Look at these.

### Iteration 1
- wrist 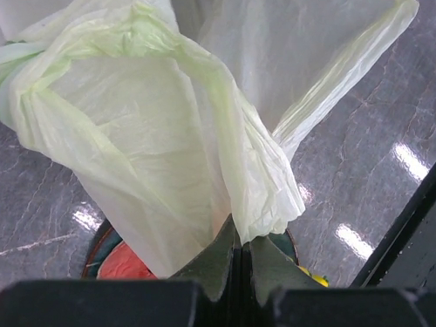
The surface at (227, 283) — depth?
About 76 mm.
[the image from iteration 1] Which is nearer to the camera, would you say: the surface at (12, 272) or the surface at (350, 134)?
It looks like the surface at (12, 272) is nearer.

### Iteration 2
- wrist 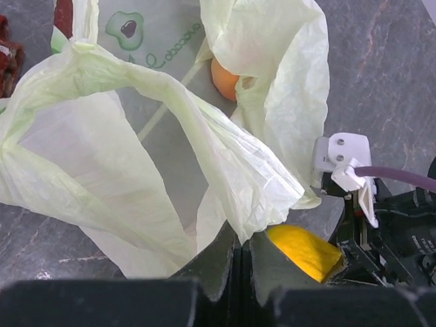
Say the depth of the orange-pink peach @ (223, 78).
About 398 mm.
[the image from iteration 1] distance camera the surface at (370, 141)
I'd say 392 mm.
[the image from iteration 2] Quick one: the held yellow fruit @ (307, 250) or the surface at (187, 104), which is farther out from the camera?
It's the held yellow fruit @ (307, 250).
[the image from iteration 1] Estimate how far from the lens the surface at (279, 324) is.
Around 31 mm.
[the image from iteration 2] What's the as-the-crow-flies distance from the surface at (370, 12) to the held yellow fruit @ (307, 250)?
They're about 457 mm apart.
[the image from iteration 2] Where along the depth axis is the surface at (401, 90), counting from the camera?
Approximately 591 mm.
